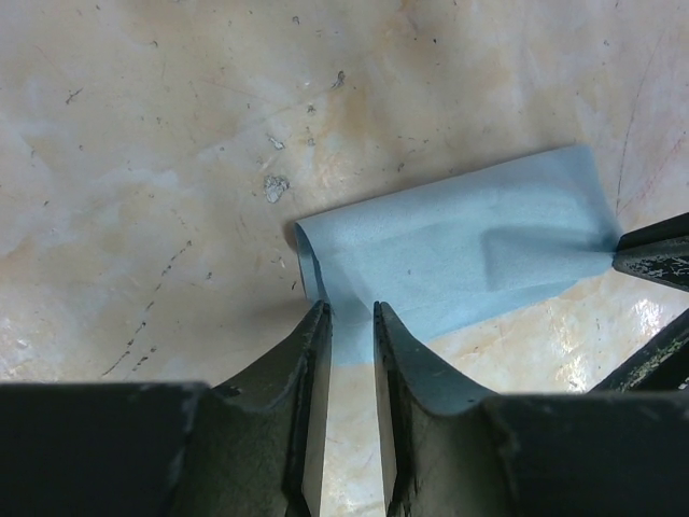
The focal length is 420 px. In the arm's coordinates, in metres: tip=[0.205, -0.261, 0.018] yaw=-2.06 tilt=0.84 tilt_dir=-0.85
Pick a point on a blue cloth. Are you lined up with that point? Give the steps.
Blue cloth: at (463, 248)
Going straight down, the gripper lands at: (347, 310)
Offset right in the image ≈ 0.048 m
Offset up in the image ≈ 0.022 m
Image right, in the arm's axes = (cos(yaw), sin(yaw)) = (cos(-2.06), sin(-2.06)) = (-0.470, -0.883)
Image up, in the arm's axes = (-sin(yaw), cos(yaw)) = (0.883, -0.470)
Move = offset right × image right + offset up × image up = 0.048 × (-0.470, -0.883) + 0.022 × (0.883, -0.470) = (-0.003, -0.053) m
Target = tip + move = (0.205, -0.261) + (-0.003, -0.053) = (0.202, -0.314) m
Distance to move = √((-0.003)² + (-0.053)²) = 0.053 m
Lined up (within 0.02 m)? 0.053 ≥ 0.02, so no
